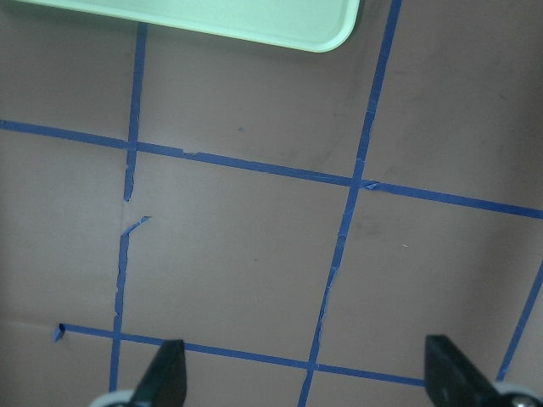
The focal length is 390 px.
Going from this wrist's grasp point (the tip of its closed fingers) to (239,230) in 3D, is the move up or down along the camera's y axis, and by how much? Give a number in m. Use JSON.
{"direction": "up", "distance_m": 0.029}

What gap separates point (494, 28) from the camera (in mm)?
386

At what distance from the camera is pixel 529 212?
0.435m

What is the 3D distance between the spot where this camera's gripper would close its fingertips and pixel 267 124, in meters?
0.291

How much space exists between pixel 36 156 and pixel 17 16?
0.140 metres

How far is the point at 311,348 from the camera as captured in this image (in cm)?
48.5

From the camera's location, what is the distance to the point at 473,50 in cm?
39.2

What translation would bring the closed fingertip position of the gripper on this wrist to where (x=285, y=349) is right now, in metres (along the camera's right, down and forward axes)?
(0.004, 0.121, 0.325)

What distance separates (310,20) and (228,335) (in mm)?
365

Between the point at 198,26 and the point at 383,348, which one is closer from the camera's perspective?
the point at 198,26

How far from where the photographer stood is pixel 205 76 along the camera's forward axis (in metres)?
0.402

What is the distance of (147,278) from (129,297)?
0.034 meters

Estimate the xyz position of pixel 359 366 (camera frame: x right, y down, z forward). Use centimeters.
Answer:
(10.8, 20.2, 49.1)

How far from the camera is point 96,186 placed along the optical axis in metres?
0.434

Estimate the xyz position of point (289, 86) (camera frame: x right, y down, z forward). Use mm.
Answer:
(18, -122, 403)

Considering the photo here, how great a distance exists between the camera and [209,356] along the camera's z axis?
0.490 meters

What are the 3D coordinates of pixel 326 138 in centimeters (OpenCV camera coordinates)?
(5.7, -7.0, 41.7)

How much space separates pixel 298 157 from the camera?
423 millimetres

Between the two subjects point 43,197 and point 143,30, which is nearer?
point 143,30

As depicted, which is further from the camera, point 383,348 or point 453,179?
point 383,348

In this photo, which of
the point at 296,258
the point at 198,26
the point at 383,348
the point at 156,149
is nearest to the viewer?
the point at 198,26

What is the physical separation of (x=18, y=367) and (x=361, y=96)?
531 millimetres

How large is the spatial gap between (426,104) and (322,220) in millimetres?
163

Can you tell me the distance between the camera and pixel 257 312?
0.473 m

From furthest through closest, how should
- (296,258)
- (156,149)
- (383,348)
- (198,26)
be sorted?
(383,348) → (296,258) → (156,149) → (198,26)

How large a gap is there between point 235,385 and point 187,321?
0.350ft

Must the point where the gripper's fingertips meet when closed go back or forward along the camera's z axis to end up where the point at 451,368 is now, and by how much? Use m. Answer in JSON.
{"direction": "back", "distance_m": 0.037}
